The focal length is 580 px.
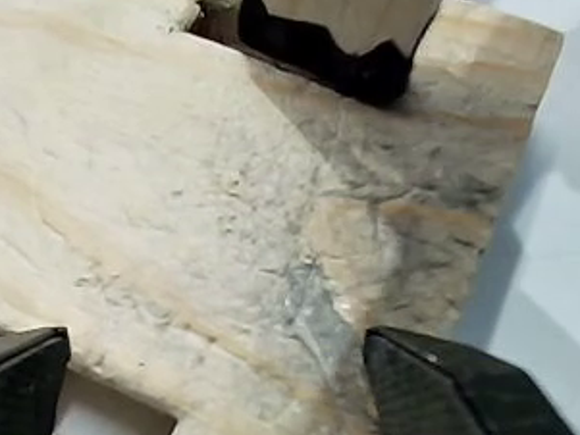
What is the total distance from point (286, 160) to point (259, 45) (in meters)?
0.029

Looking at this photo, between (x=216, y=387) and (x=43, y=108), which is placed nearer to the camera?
(x=216, y=387)

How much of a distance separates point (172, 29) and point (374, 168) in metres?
0.055

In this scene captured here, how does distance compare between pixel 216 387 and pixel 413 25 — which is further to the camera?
pixel 413 25

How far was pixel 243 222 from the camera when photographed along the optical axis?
0.360ft

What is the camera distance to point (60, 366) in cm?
8.2

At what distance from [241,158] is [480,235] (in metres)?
0.047

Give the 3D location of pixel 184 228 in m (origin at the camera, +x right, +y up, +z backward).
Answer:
(-0.020, -0.002, -0.108)

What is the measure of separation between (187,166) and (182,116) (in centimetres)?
1.2

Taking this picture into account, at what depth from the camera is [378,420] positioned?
92 mm

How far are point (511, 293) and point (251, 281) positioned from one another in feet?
0.240

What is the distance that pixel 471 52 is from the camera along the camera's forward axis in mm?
136

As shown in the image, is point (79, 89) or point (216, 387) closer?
point (216, 387)

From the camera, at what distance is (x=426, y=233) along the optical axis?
112mm

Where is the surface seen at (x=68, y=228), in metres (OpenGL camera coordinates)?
(-0.042, -0.002, -0.106)

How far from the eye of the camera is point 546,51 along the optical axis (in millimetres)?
138

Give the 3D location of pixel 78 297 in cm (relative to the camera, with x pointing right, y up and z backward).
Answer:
(-3.7, -1.4, -9.9)

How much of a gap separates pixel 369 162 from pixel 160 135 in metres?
0.041

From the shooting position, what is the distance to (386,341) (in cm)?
8.8

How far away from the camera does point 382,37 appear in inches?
4.75

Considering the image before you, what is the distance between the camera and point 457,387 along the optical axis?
0.228 feet
